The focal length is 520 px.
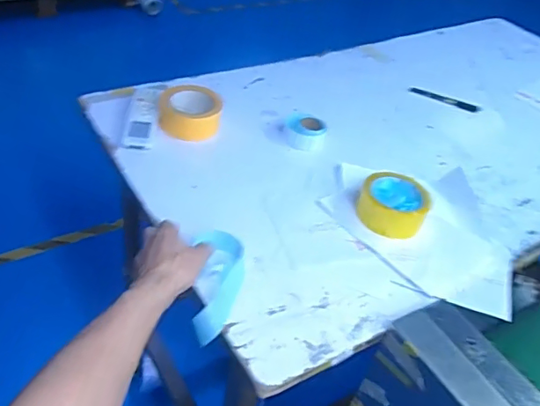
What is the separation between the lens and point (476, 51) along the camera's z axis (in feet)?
4.319

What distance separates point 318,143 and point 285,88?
0.210 meters

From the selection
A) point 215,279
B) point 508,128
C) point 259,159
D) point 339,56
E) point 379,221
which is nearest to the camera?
point 215,279

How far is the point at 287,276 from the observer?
69.4 centimetres

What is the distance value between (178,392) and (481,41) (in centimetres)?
111.9

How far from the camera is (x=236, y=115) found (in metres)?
0.963

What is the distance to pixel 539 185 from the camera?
93.6cm

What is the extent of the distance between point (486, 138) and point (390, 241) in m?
0.392

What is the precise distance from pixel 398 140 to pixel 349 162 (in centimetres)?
14.5

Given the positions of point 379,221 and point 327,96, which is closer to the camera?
point 379,221

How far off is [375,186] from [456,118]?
0.375 metres

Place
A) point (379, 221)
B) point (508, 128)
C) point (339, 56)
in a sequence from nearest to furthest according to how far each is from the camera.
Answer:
point (379, 221)
point (508, 128)
point (339, 56)

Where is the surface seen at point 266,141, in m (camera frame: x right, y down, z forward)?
(-0.007, -0.108, 0.912)

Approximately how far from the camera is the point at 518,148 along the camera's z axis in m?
1.011

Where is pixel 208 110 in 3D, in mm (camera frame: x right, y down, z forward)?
(-108, -164, 909)

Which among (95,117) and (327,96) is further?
(327,96)

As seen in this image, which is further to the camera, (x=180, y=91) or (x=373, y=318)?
(x=180, y=91)

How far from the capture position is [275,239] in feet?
2.416

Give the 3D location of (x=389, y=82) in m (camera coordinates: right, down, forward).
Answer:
(0.255, -0.262, 1.145)

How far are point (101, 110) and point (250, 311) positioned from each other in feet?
1.585

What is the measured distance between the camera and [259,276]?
0.685 m

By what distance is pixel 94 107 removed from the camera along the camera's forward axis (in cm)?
90.4

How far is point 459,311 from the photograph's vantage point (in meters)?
0.681
